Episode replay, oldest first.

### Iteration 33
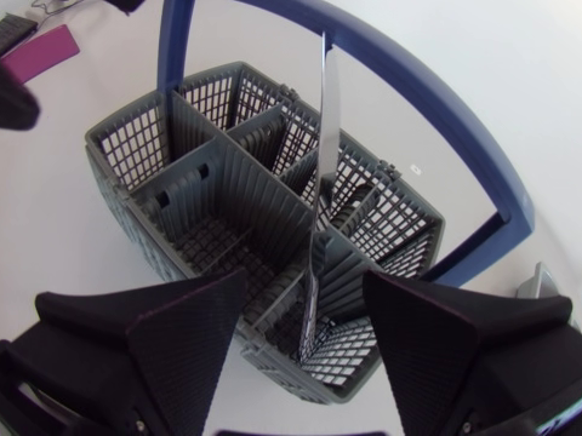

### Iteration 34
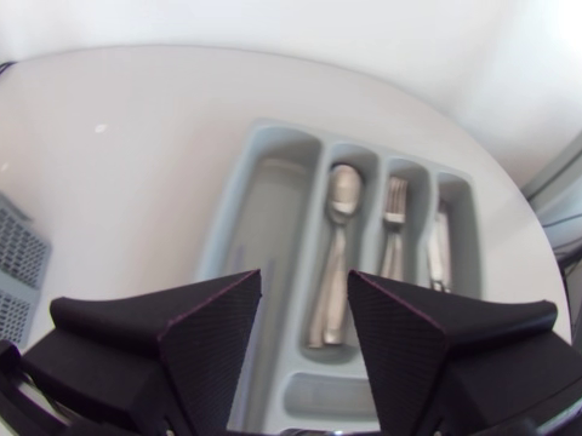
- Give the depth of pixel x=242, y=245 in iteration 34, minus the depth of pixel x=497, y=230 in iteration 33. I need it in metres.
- 0.202 m
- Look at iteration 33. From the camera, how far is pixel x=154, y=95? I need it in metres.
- 0.178 m
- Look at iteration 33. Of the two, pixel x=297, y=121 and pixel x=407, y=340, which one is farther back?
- pixel x=297, y=121
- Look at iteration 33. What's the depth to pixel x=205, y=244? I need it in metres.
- 0.236 m
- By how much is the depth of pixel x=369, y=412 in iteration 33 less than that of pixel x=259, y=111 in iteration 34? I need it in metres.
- 0.178 m
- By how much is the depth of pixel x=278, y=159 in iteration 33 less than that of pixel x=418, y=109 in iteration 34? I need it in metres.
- 0.200 m
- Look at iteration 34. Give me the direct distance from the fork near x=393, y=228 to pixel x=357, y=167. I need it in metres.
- 0.083 m
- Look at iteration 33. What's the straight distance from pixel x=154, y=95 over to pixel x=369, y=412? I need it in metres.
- 0.331 m
